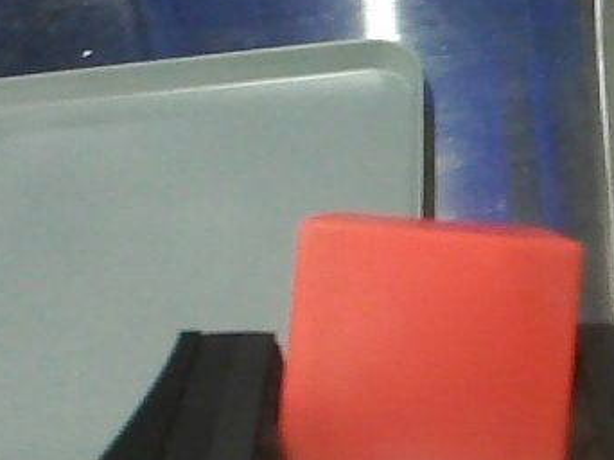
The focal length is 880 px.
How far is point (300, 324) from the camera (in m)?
0.101
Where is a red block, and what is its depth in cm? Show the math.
Location: (426, 401)
Edge pixels: (287, 354), (572, 382)
Size in pixels = sqrt((572 - 287)^2 + (382 - 354)^2) = 286 px
True size ≈ 3.2 cm
Depth = focal length * true size / size in pixels = 880 * 3.2 / 286 = 9.8 cm
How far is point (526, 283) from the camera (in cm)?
9.9
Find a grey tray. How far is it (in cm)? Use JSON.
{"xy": [43, 223], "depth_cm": 44.6}
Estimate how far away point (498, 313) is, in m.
0.100
